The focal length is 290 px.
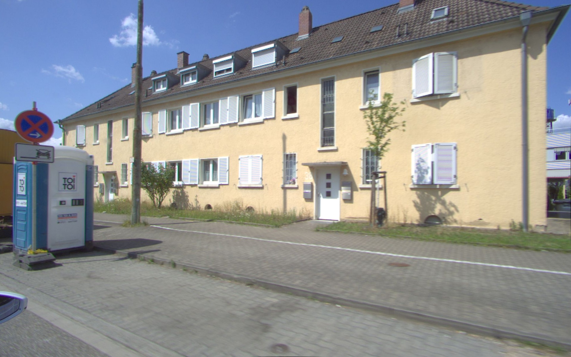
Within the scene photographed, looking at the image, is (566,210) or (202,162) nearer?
(566,210)

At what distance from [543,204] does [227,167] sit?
39.8ft

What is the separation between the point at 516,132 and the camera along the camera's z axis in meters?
8.83

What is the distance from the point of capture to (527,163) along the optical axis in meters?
8.57

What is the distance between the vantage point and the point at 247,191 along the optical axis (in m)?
14.0

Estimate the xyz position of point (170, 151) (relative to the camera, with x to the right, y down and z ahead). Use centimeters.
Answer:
(-664, -181, 1683)

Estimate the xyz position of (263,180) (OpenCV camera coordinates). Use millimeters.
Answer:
(-1030, -171, 13501)

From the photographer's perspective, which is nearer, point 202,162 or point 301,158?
point 301,158

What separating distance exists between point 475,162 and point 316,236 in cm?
570

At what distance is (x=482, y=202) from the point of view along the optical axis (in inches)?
363

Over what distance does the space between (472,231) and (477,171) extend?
1910 millimetres

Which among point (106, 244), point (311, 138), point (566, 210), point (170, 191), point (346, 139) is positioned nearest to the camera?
point (106, 244)

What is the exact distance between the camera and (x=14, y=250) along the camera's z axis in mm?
6172

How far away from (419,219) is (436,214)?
57 centimetres

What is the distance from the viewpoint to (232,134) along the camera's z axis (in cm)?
1451

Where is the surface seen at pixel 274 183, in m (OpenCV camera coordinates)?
(-0.52, -0.01, 13.20)

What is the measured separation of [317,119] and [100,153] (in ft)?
54.6

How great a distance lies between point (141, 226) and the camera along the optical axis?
9848 millimetres

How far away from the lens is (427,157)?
985 centimetres

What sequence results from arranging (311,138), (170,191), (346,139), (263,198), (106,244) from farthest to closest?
(170,191)
(263,198)
(311,138)
(346,139)
(106,244)

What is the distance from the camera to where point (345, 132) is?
37.8 ft

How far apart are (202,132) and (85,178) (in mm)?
9224

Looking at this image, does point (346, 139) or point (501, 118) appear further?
point (346, 139)
